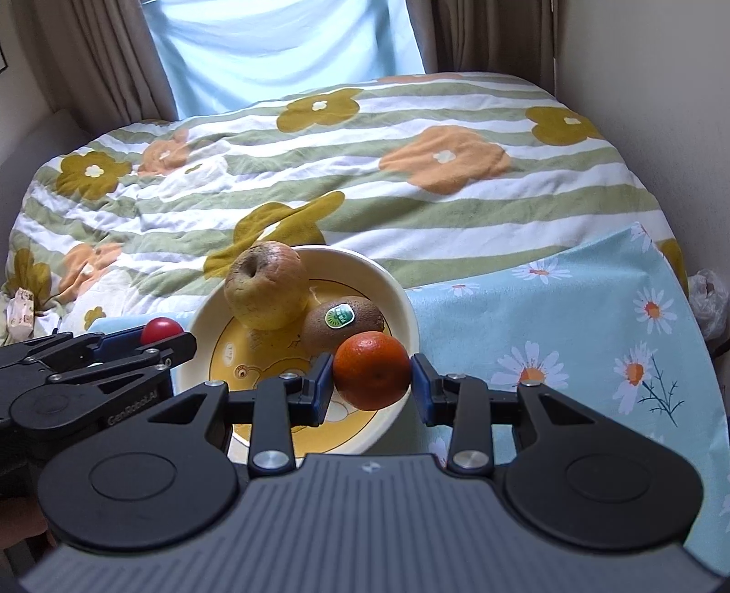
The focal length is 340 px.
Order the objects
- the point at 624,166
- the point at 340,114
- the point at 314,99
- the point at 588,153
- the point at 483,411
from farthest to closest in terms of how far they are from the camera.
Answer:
the point at 314,99 > the point at 340,114 > the point at 588,153 > the point at 624,166 > the point at 483,411

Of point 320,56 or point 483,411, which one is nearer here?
point 483,411

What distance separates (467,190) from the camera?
63.2 cm

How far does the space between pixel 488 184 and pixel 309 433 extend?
58.1 centimetres

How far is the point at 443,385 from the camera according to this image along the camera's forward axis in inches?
4.04

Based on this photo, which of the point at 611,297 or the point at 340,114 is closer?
the point at 611,297

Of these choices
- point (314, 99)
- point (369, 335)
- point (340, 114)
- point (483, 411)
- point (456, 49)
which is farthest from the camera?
point (456, 49)

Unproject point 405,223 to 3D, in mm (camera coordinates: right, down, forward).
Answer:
(66, -102, 603)

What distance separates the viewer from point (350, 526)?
0.136ft

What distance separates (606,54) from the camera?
0.663 m

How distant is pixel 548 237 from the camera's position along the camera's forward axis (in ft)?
1.696

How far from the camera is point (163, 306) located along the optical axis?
0.576m

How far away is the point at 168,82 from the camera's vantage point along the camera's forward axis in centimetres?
115.5

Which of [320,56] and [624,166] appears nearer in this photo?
[624,166]

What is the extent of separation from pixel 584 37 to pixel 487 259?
0.949m

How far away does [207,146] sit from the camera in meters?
0.934

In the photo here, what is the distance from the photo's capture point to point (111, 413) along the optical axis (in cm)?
9.4

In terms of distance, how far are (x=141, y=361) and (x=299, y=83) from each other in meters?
1.449

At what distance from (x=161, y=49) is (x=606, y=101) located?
1.754 m

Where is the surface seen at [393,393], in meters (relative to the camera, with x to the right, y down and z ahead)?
(0.009, 0.044, 0.127)

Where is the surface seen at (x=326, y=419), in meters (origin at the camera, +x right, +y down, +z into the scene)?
(-0.031, 0.102, 0.233)

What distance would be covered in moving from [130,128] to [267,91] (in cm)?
64.1

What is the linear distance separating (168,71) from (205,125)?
1.823 feet
